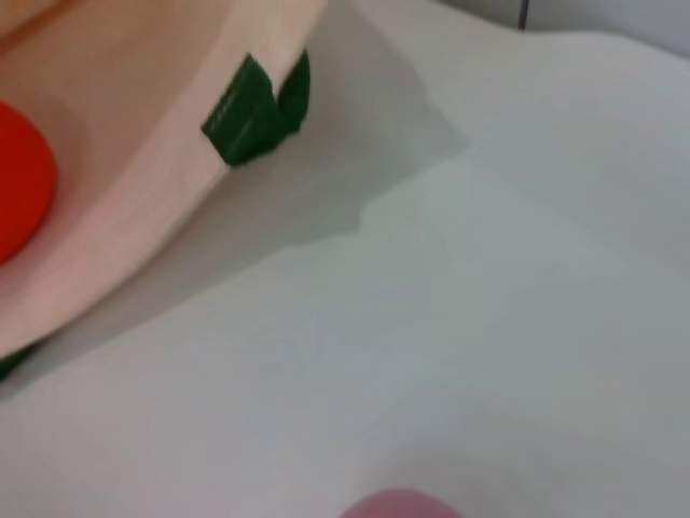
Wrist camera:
The estimated depth of the spot at (664, 312) from the camera is 26.7 centimeters.
The z-distance from the camera to the orange near (19, 178) is 28.7 centimeters.
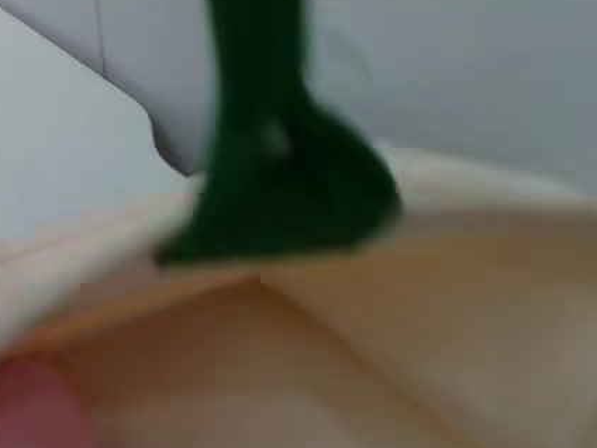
The estimated depth of the spot at (586, 165) from the camera is 28.0 centimeters.
The z-distance from the camera to the spot at (64, 200) is 40.6 centimeters.
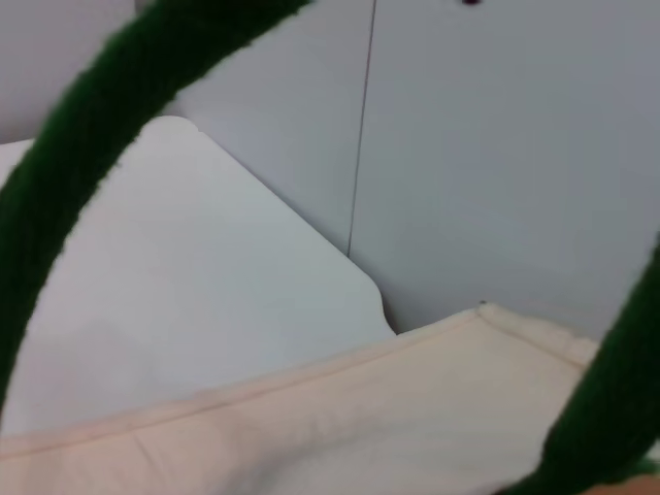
The estimated depth of the spot at (241, 347) from the camera is 41.9 centimeters.
The z-distance from the camera to the spot at (635, 50) is 26.4 centimeters.
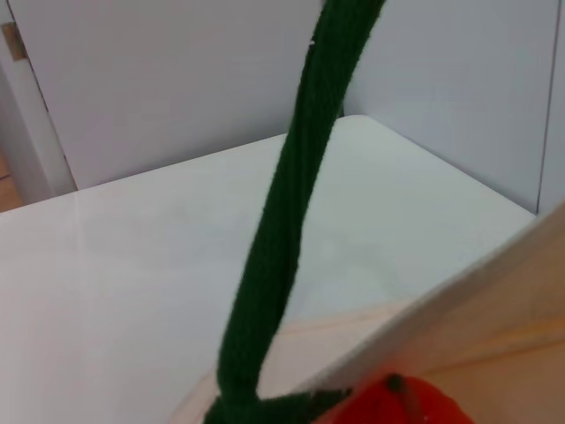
The estimated depth of the spot at (454, 267) from the camera is 44.8 centimeters.
The z-distance from the camera to the spot at (516, 69) is 45.5 centimeters.
